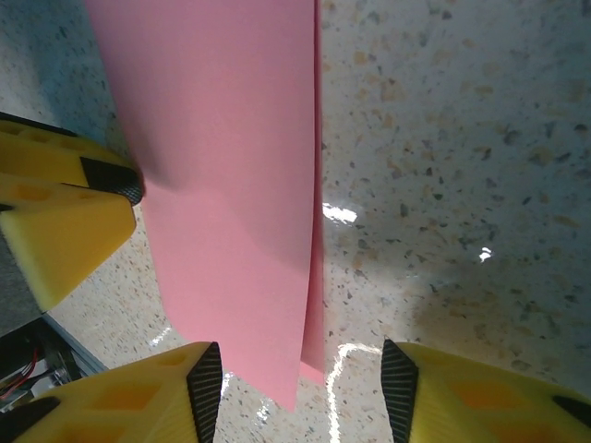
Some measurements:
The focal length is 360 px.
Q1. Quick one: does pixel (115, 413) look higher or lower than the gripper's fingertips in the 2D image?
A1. Lower.

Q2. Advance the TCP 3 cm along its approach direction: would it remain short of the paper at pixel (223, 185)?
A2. Yep.

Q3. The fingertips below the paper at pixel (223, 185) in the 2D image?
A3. Yep.

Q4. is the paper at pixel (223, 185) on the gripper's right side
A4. Nope.

